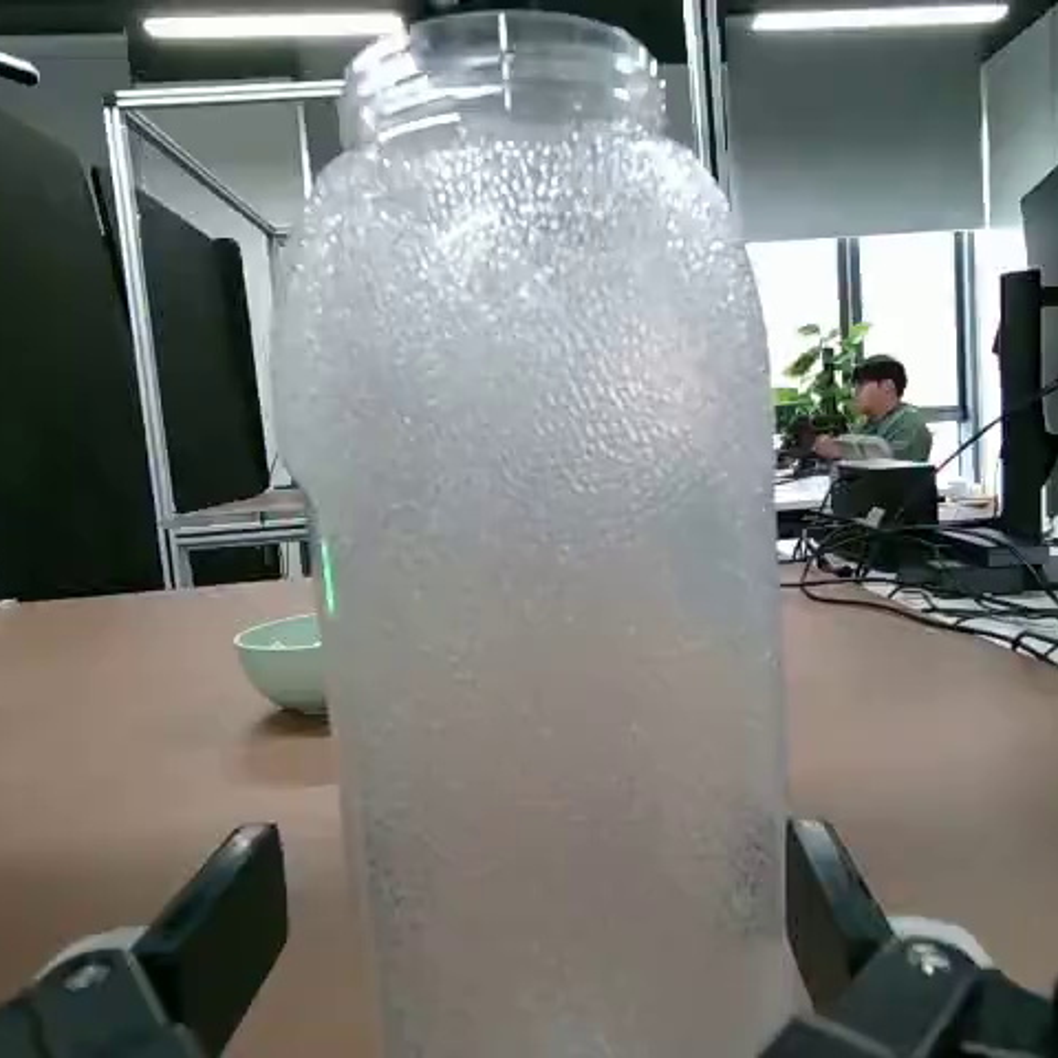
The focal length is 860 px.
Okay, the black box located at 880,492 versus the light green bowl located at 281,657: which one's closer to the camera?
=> The light green bowl
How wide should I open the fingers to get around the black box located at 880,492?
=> Roughly 7.9 centimeters
